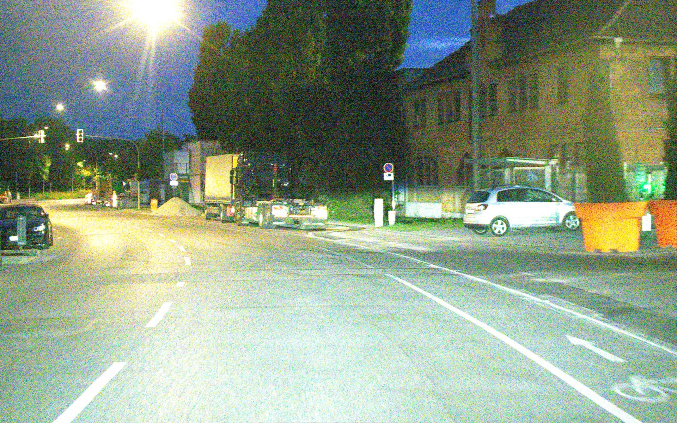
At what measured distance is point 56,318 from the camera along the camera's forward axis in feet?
50.1

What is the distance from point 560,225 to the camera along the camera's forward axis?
39.0m

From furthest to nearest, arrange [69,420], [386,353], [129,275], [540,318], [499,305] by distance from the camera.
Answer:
[129,275]
[499,305]
[540,318]
[386,353]
[69,420]

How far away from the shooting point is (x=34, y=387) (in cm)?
956

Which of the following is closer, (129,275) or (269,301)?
(269,301)

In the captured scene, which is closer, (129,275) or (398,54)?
(129,275)

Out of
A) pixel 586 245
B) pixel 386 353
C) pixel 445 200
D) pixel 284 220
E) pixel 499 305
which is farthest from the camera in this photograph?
pixel 445 200

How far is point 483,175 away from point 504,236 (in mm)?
11150

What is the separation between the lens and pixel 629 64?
43.8 m

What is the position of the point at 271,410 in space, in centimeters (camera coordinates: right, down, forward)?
(-45, 141, 843)

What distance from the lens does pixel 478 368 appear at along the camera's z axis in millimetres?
10573

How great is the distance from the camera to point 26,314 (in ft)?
52.3

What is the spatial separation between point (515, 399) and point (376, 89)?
57.2 meters

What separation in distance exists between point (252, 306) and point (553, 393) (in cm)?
781

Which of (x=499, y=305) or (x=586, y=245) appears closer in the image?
(x=499, y=305)

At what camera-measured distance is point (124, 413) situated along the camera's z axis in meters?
8.31

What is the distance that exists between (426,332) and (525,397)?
4.11 meters

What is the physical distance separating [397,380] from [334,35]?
215 ft

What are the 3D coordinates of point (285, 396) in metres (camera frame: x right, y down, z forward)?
(-0.38, 1.39, 8.89)

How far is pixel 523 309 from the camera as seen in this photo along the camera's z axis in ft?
53.2

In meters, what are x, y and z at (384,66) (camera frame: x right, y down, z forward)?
(2.65, -7.63, 65.96)

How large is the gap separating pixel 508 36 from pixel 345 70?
1529 cm

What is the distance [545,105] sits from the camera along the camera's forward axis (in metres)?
49.2
